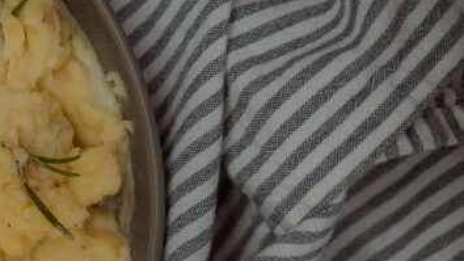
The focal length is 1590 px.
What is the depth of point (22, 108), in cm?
50.4
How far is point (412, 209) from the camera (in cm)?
55.3
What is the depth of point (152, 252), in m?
0.52
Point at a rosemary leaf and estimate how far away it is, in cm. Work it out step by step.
Pixel: (39, 203)
Opposite edges: (16, 160), (70, 238)
Span in pixels = √((70 - 16)² + (238 - 160)²) = 95 px
Actual span ≈ 3.0 cm
Depth = focal length × actual span / span in pixels = 1590 × 3.0 / 95 = 50.2 cm
